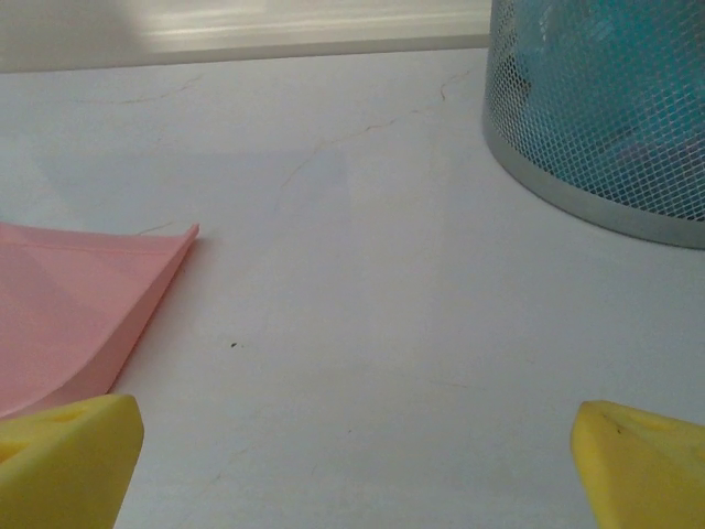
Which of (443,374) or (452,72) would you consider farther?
(452,72)

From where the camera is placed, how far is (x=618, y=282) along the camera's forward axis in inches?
7.77

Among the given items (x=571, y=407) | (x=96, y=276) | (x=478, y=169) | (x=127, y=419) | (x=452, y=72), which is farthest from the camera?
(x=452, y=72)

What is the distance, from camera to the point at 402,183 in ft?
0.846

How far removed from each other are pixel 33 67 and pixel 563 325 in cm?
56.7

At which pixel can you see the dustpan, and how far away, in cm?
[66,308], 22.0 cm

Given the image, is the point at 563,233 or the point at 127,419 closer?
the point at 127,419

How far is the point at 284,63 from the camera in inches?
14.98

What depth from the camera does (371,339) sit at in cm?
19.1

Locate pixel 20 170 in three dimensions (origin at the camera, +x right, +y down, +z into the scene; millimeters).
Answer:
(-238, -68, 310)

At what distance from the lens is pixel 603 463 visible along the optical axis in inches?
3.25

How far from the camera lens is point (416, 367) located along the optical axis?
0.180m

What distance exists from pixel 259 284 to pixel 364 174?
98 mm

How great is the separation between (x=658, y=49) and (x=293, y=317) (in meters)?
0.178

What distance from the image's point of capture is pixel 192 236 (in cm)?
23.8

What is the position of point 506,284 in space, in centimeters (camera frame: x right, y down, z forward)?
(7.3, 1.0, 20.3)

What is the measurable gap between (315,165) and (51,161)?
0.200 metres

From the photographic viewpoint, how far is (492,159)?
0.867 ft
